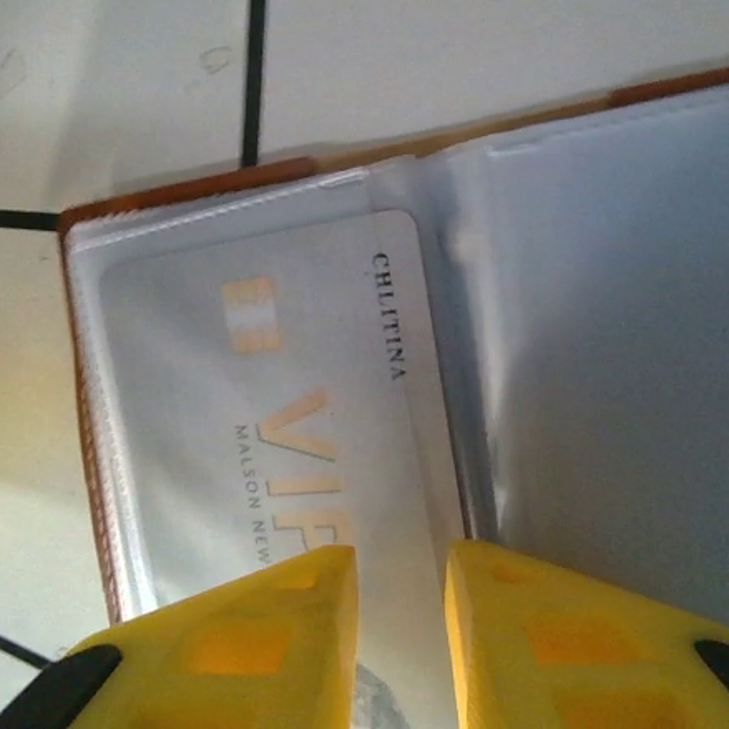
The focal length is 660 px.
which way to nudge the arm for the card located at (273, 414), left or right left
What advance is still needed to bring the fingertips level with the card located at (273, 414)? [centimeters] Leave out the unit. 1.9
